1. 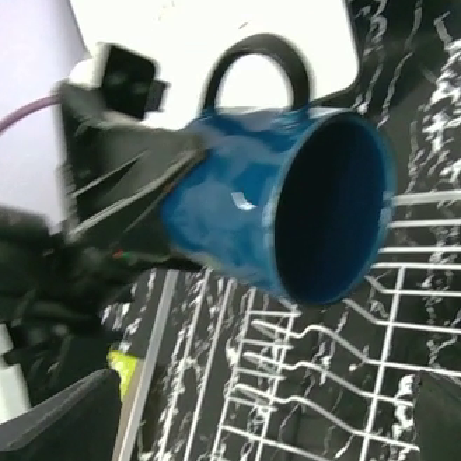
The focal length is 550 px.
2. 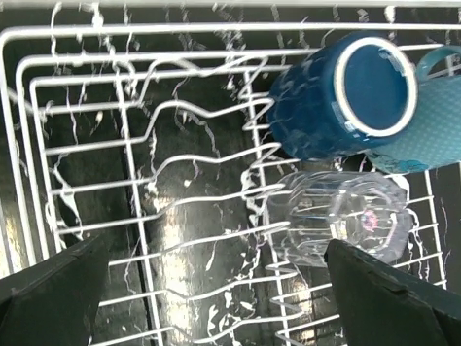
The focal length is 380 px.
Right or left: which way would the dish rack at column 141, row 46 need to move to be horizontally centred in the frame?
right

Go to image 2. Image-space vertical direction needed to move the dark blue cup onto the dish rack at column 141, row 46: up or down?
up

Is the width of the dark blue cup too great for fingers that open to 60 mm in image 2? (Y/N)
Y

